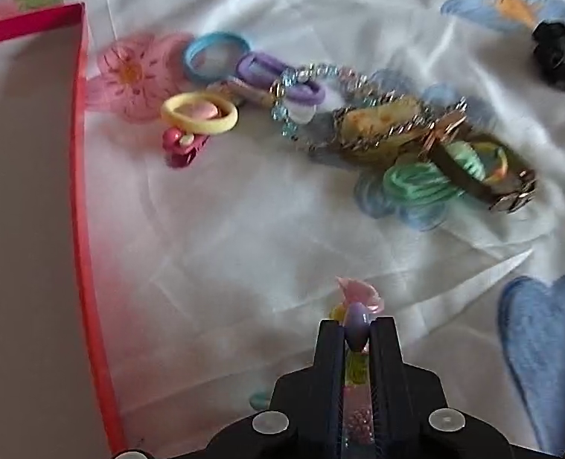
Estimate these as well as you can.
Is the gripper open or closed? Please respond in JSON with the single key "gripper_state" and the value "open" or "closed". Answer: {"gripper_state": "closed"}
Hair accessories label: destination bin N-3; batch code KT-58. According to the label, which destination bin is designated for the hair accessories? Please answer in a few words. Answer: Bin N-3.
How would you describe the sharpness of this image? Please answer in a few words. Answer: Somewhat soft and slightly blurry.
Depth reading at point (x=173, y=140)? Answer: 8.8 inches or so.
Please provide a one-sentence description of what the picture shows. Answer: A dark two-fingered gripper is positioned over a white floral cloth on which colorful hair ties, a beaded loop and other small accessories lie, with a red-edged object along the left side.
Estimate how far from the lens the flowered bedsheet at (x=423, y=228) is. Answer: About 8.4 inches from the camera.
